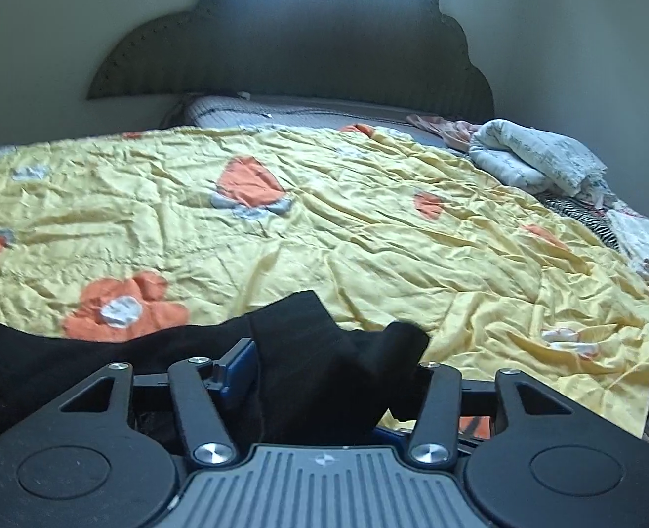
Question: please estimate depth for the spot at pixel 158,98
(in centimeters)
Answer: 120.9 centimeters.

Question: does the camera sit more than 200 centimeters from the spot at pixel 470,133
Answer: No.

Question: Find out if the spot at pixel 504,183 is farther than 40 centimeters from the camera
Answer: Yes.

Question: From the camera's point of view, which is nearer: the spot at pixel 410,282 or the spot at pixel 287,35?
Answer: The spot at pixel 410,282.

Question: distance camera the spot at pixel 423,278
(in centimeters)
Answer: 36.2 centimeters.

Question: What's the depth to the spot at pixel 402,3? (in centimeters)
Answer: 138.2 centimeters.

